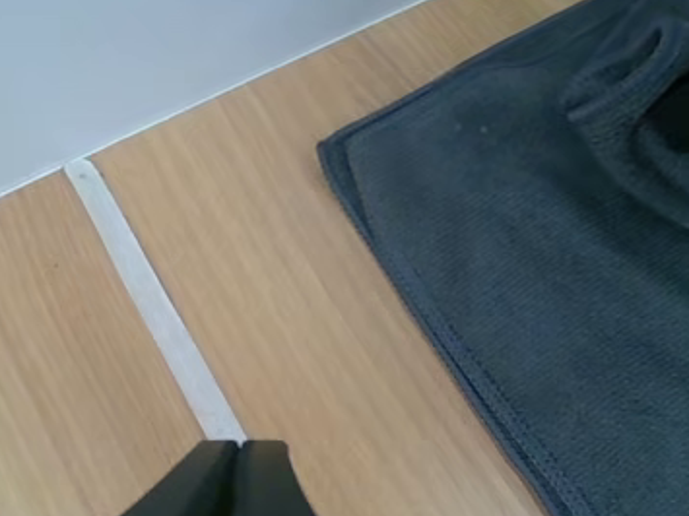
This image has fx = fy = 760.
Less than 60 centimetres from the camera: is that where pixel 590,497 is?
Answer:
Yes.
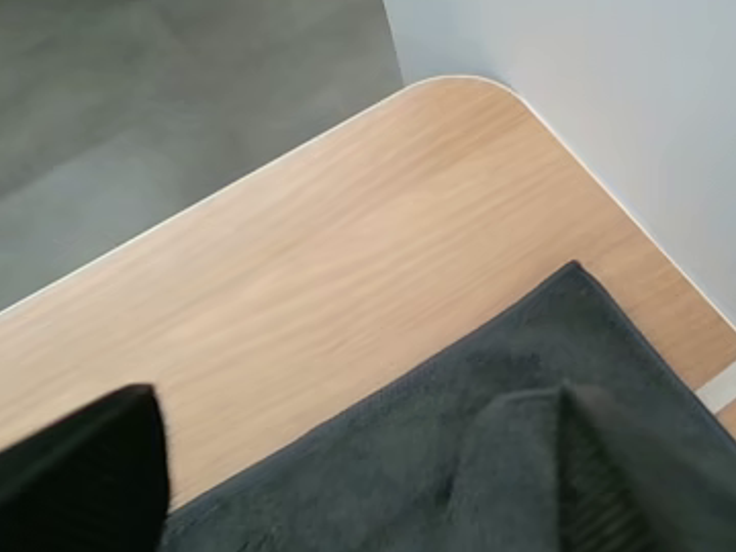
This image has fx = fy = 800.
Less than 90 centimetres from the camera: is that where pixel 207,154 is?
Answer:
No.
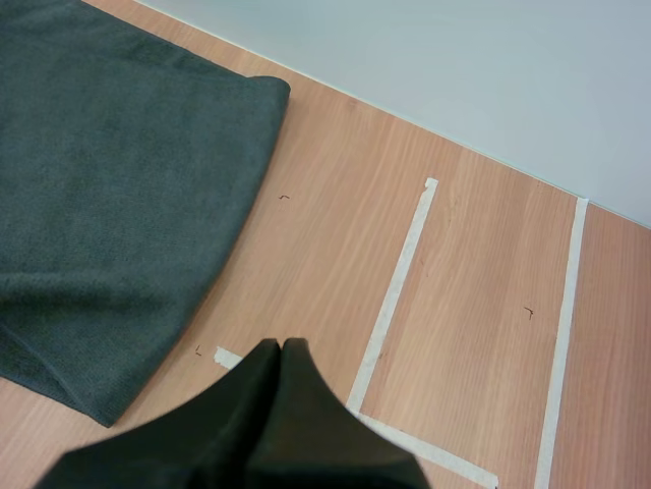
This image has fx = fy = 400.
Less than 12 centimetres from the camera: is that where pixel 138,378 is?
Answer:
No.
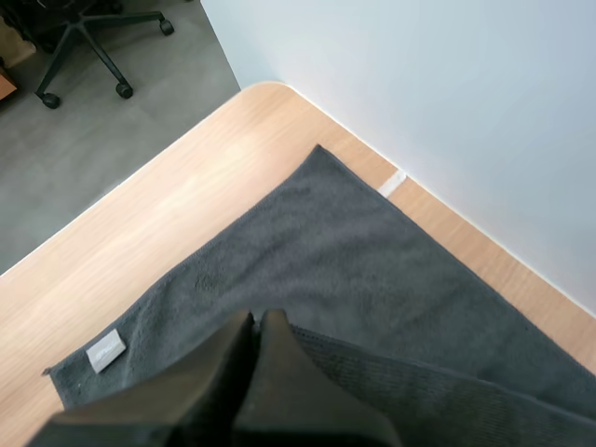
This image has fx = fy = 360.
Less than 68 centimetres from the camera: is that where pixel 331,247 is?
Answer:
Yes.
